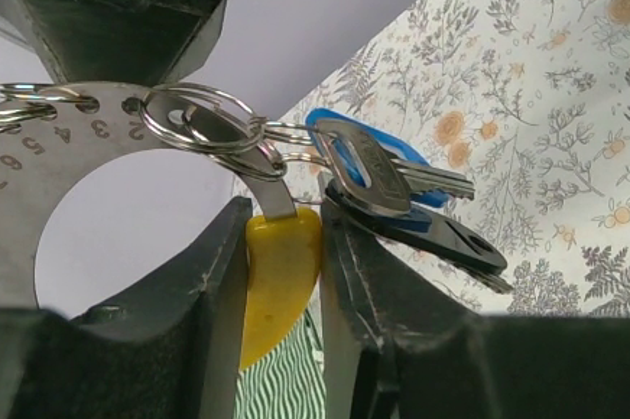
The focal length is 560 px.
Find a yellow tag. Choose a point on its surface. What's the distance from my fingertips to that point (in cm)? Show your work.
Where the fingertips would meet: pixel (282, 212), depth: about 14.9 cm
Yellow tag: pixel (285, 246), depth: about 12.4 cm
Ahead = object depth - fingertip depth = 12.4 - 14.9 = -2.5 cm
Right of the fingertips: about 0.1 cm
Down from the fingertips: about 0.4 cm
Straight-line distance = sqrt(ahead^2 + right^2 + down^2) = sqrt((-2.5)^2 + 0.1^2 + 0.4^2) = 2.5 cm
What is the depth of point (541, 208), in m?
0.460
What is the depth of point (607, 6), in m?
0.496
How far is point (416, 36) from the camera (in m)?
0.727
